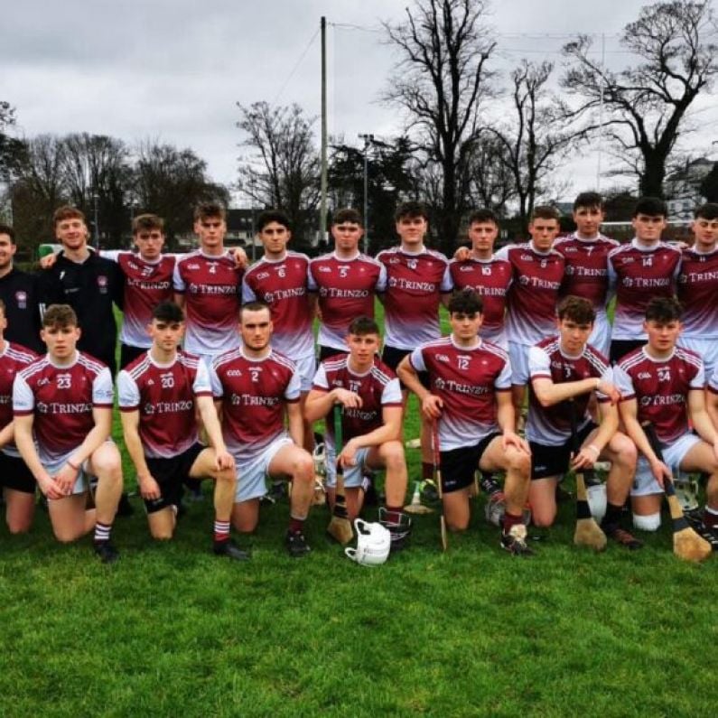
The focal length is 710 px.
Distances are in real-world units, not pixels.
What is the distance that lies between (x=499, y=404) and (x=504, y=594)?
4.67ft

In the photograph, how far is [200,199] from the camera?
55.9 meters

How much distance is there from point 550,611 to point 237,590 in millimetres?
1708

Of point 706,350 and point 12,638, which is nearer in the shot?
point 12,638

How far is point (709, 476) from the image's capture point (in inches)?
192

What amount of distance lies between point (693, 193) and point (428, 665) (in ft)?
99.8

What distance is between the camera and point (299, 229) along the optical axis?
48125 mm

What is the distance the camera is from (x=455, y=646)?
3406 mm

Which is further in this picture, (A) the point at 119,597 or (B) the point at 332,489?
(B) the point at 332,489

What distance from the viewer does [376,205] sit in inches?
1804

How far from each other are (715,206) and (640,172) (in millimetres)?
25337

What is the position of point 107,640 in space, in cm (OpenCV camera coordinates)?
(-122, 137, 346)

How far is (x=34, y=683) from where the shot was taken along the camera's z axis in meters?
3.09

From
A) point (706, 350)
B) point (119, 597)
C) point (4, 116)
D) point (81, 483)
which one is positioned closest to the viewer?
point (119, 597)

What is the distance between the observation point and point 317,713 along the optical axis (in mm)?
2881

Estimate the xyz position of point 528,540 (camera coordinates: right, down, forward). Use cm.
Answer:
(114, 122, 477)

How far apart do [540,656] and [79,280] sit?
14.1 ft

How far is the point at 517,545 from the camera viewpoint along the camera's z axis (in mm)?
4555

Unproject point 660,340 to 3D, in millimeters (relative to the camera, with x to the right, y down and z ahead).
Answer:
(2039, -122, 4809)

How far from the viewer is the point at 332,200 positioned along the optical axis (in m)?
49.9

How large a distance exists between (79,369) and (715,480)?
4238mm

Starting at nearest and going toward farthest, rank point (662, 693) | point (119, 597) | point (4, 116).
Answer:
point (662, 693) → point (119, 597) → point (4, 116)

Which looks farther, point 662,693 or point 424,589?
point 424,589
